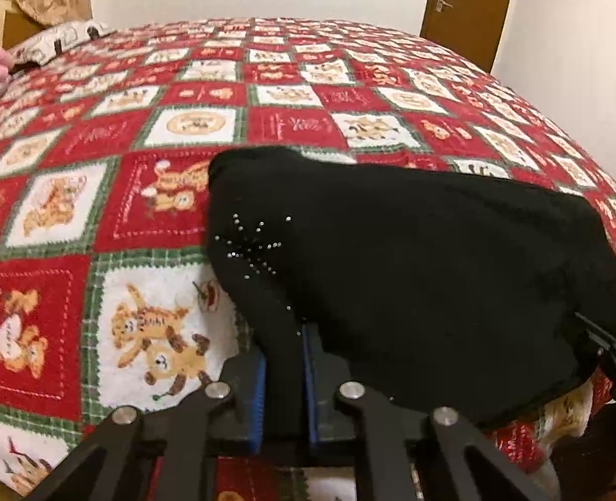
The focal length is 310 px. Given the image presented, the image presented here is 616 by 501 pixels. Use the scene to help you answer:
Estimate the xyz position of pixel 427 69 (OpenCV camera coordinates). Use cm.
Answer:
(26.9, -39.6, 55.1)

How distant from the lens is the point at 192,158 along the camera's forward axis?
0.204 metres

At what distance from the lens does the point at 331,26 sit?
3.261ft

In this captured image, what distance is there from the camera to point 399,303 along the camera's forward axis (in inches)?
4.84

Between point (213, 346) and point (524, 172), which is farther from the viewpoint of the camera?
point (524, 172)

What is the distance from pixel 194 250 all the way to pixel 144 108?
0.210 metres

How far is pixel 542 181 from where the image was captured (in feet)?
0.913

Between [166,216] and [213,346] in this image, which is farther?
[166,216]

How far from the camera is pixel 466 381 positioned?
11.1cm

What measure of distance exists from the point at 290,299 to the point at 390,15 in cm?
264.4

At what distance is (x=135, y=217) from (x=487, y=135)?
1.275ft

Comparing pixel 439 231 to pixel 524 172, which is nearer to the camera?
pixel 439 231

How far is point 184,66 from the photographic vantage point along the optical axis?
387 mm

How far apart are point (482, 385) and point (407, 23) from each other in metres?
2.725

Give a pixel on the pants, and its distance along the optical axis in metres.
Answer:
(419, 282), 0.129 metres

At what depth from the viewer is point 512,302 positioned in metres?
0.135

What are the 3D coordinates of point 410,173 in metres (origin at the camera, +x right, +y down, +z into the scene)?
(0.061, -0.045, 0.171)

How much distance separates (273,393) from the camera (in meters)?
0.096
